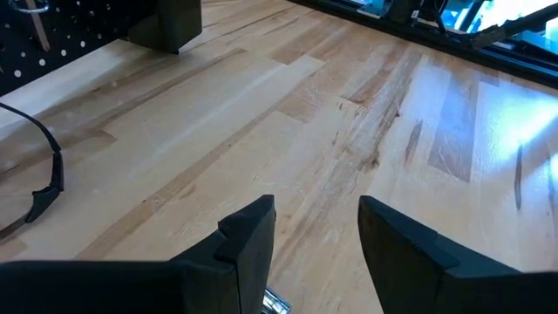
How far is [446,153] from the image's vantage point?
319 mm

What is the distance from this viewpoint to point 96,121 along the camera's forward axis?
27.1cm

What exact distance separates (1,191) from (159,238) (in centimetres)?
12.4

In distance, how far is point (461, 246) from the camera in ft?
0.218

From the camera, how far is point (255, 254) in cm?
7.4

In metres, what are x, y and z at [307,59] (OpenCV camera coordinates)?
(0.040, -0.155, 0.435)

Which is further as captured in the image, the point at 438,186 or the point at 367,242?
the point at 438,186

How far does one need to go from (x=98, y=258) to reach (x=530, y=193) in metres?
0.395

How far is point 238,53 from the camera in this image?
1.376 feet

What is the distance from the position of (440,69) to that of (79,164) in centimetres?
53.7

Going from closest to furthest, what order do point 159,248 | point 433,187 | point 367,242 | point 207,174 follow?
point 367,242, point 159,248, point 207,174, point 433,187

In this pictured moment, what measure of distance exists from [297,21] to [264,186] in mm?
430

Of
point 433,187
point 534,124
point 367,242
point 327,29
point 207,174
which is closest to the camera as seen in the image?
point 367,242

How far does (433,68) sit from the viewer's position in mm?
482

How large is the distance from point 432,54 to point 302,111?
1.153ft

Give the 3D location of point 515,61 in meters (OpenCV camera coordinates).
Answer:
(0.429, -0.180, 0.511)

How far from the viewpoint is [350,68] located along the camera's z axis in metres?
0.437

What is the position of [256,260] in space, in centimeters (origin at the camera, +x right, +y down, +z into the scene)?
(-0.7, 2.7, 7.6)

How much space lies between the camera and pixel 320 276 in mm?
196

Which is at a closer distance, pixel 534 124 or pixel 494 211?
pixel 494 211

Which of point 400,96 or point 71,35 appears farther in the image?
point 400,96

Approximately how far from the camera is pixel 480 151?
1.086 ft

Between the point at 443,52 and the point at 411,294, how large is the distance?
0.603m
